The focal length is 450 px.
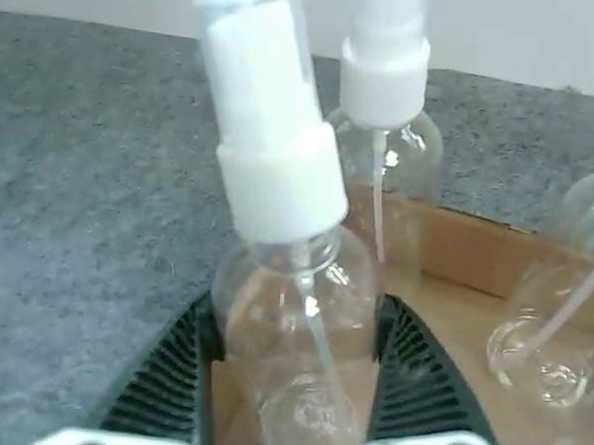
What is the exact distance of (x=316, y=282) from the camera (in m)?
0.091

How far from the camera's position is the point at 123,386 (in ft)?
0.269

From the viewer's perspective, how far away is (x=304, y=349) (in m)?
0.101

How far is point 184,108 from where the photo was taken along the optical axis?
1.000 ft

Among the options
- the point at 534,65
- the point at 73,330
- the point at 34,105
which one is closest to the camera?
the point at 73,330

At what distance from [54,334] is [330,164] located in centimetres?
17.6

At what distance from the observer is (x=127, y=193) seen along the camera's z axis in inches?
10.07

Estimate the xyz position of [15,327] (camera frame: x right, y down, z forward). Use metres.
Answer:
(-0.124, 0.047, 0.204)

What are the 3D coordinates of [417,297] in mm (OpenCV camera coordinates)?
(53, 33, 195)

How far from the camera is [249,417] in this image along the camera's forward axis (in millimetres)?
168

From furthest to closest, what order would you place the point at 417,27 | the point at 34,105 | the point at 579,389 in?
the point at 34,105, the point at 579,389, the point at 417,27

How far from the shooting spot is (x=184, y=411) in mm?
80

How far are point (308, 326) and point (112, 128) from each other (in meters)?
0.248

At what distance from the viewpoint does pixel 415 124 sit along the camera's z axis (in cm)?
12.4

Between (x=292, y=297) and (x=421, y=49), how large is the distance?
67 mm

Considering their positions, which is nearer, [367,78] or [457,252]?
[367,78]

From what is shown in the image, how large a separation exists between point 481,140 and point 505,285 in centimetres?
10.9

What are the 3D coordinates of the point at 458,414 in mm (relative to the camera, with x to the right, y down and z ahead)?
(29, 34, 79)

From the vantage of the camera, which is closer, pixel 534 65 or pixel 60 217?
pixel 60 217

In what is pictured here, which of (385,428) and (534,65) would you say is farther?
(534,65)

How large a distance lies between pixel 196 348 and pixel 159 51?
0.318 m

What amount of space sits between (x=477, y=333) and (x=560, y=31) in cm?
19.8

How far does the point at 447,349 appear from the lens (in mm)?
180
